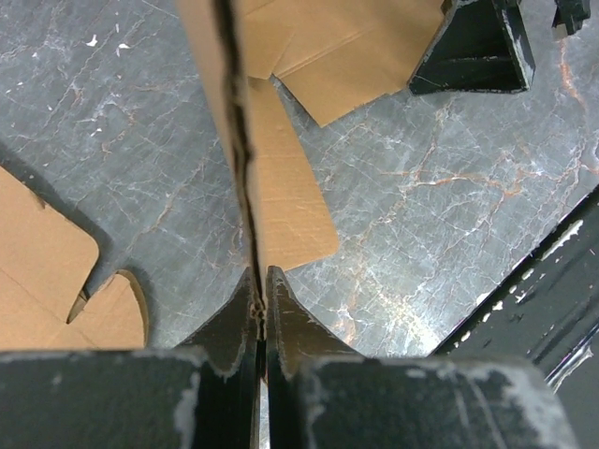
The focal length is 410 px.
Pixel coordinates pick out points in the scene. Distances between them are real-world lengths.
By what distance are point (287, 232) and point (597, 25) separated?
0.315 m

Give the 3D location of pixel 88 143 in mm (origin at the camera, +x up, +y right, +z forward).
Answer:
(62, -160, 295)

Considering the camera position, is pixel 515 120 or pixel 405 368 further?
pixel 515 120

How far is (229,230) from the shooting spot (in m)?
0.293

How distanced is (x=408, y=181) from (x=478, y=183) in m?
0.054

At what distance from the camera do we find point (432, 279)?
0.989 feet

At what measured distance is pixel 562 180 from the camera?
0.325m

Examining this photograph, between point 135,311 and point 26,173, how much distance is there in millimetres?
141

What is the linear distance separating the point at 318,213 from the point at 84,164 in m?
0.179

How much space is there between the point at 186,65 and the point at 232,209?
0.122m

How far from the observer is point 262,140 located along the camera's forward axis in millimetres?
292

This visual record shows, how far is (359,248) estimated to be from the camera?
11.81 inches

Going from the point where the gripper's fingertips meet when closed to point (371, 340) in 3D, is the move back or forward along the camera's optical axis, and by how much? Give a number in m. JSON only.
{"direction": "forward", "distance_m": 0.141}

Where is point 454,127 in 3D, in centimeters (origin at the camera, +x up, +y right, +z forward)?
(7.6, 12.0, 32.5)

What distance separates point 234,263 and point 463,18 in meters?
0.208

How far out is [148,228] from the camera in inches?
11.33

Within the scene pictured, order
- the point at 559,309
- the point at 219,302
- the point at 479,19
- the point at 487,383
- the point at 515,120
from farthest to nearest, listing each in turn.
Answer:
the point at 515,120 > the point at 559,309 > the point at 219,302 > the point at 479,19 > the point at 487,383

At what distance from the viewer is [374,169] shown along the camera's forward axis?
31.2 centimetres

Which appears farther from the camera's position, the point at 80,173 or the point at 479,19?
the point at 80,173

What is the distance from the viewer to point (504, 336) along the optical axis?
0.978ft

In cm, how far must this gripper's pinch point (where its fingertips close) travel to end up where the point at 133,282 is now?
14.7

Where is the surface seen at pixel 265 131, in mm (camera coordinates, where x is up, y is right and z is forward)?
(69, -26, 297)

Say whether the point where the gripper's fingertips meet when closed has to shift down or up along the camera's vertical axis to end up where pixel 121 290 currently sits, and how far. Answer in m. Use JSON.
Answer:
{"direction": "down", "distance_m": 0.024}

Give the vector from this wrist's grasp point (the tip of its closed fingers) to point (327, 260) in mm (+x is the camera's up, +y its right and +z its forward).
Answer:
(-7, 33, 147)

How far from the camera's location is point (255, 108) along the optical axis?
11.91 inches

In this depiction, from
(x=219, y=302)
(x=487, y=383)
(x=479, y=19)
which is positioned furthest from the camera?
(x=219, y=302)

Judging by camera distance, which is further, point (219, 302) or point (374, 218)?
point (374, 218)
